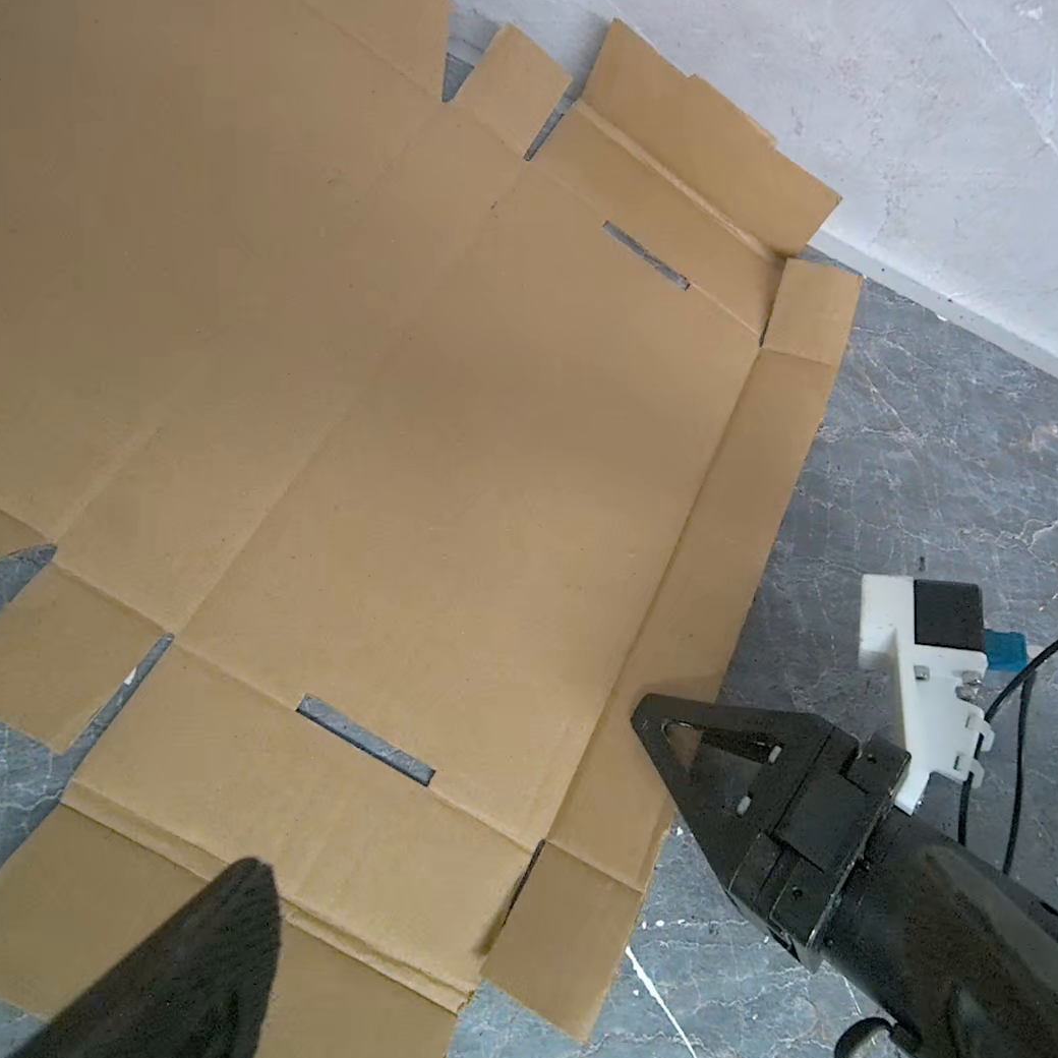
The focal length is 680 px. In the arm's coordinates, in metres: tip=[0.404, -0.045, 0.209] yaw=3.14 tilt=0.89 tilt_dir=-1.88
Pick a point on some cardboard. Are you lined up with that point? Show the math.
Cardboard: at (82, 257)
Going straight down, the gripper lands at: (412, 836)
Error right in the image ≈ -0.149 m
Error up in the image ≈ 0.206 m
Image right, in the arm's axes = (cos(yaw), sin(yaw)) = (cos(3.14), sin(3.14)) = (-1.000, 0.002)
Image up, in the arm's axes = (-sin(yaw), cos(yaw)) = (-0.002, -1.000)
Move = error right * image right + error up * image up = -0.149 * (-1.000, 0.002) + 0.206 * (-0.002, -1.000) = (0.149, -0.206) m
Target = tip + move = (0.404, -0.045) + (0.149, -0.206) = (0.553, -0.251) m
Distance to move = sqrt(0.149^2 + (-0.206)^2) = 0.254 m
Lined up (within 0.02 m)? 0.254 >= 0.02, so no
